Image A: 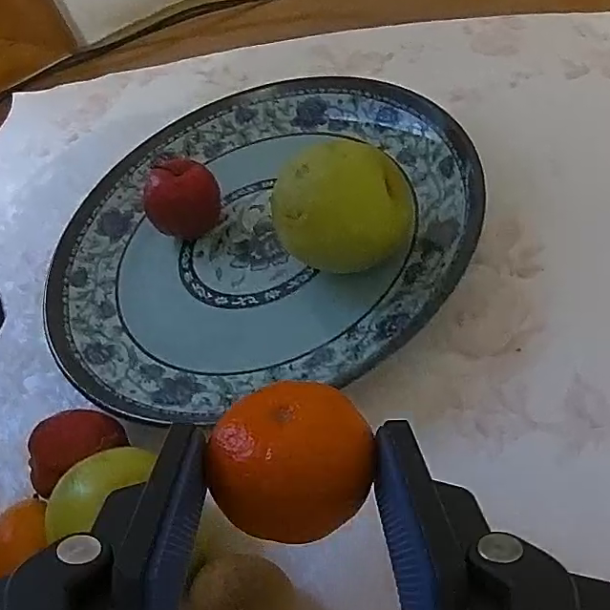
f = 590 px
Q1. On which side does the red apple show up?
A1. left

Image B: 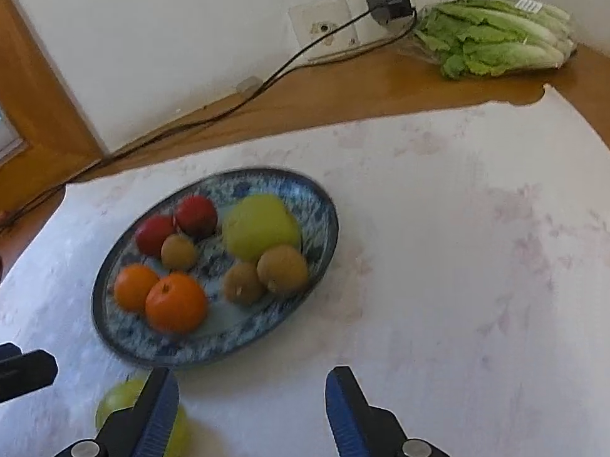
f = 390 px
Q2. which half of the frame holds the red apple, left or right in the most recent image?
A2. left

